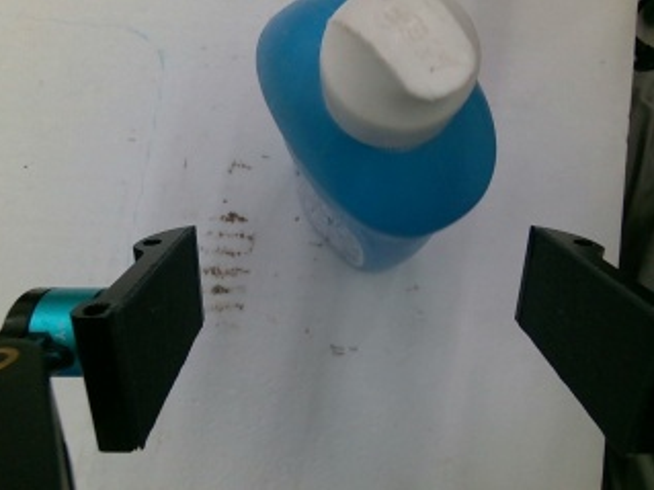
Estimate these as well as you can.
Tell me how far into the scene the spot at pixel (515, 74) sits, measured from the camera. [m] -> 0.285 m
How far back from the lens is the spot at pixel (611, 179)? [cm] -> 27.7 cm
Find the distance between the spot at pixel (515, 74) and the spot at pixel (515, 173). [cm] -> 6.5 cm
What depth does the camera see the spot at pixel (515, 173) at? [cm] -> 27.8 cm
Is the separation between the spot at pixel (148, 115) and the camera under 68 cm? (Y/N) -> Y
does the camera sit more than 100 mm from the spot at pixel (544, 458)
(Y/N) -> Y
